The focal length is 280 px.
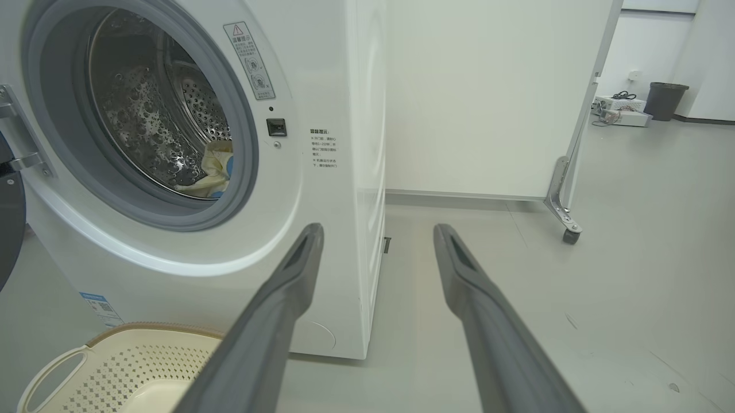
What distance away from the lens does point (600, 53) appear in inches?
29.41

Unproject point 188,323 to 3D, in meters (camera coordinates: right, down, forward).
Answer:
(-0.344, 0.182, 0.531)

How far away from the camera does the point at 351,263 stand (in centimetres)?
40.4

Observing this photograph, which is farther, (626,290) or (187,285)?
(626,290)

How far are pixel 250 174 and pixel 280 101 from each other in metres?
0.103

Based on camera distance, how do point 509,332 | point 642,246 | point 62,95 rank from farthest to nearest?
point 642,246
point 62,95
point 509,332

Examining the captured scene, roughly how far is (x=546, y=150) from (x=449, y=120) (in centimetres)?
33.4

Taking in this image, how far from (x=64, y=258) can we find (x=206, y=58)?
0.476 meters

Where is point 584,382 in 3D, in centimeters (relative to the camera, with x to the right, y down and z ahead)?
(40.9, 29.1, 50.9)

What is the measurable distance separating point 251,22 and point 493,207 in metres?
1.028

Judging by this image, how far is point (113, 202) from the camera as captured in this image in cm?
41.6

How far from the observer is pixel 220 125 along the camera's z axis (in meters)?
0.680

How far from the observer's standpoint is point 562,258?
0.818 meters

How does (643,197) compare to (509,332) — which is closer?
(509,332)

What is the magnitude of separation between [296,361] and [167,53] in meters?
0.779

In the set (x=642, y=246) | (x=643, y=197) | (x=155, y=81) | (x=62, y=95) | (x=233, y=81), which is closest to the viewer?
(x=233, y=81)

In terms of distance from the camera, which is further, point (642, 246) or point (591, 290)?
point (642, 246)

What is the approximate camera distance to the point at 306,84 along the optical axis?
28.5 cm

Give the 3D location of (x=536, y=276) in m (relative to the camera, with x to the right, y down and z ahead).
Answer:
(0.462, 0.132, 0.759)

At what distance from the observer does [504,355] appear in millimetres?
62

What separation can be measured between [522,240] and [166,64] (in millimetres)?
1112

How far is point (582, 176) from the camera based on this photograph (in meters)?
1.328

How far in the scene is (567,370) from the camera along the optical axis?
53.1 centimetres
